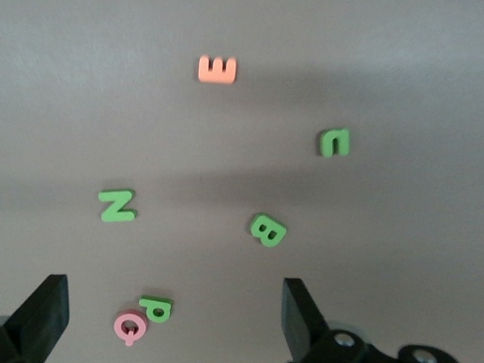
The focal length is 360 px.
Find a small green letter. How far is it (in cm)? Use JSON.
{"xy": [157, 306], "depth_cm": 36.4}
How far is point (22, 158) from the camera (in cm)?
33.9
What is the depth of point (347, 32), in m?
0.313
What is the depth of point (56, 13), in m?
0.310
